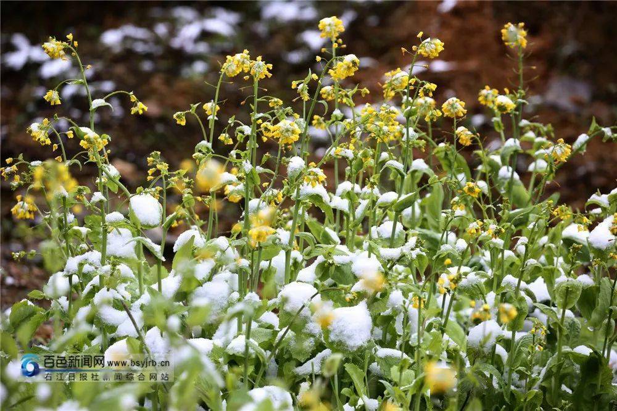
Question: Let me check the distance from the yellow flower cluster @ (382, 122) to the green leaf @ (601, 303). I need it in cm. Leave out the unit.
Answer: 39.9

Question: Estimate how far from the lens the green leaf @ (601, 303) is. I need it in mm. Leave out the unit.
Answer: 1345

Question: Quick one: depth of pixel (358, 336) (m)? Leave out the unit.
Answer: 1.213

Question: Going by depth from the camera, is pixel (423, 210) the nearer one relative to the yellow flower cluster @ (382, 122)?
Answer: No

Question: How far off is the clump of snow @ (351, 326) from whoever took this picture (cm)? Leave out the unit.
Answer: 121.3

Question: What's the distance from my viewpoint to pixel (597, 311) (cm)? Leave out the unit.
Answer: 134.7

